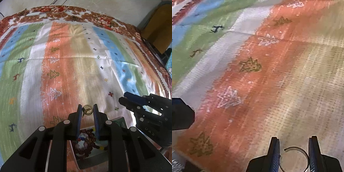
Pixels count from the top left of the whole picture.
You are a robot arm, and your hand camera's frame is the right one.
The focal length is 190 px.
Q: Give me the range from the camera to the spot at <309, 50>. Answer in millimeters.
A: about 306 millimeters
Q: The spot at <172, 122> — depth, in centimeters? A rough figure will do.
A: about 12 centimeters
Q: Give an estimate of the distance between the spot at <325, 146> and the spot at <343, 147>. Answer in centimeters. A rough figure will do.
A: about 2 centimeters
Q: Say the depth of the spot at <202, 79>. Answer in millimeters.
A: about 325 millimeters
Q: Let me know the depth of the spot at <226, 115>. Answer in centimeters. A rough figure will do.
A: about 27 centimeters
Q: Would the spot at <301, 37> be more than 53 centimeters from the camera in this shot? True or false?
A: false
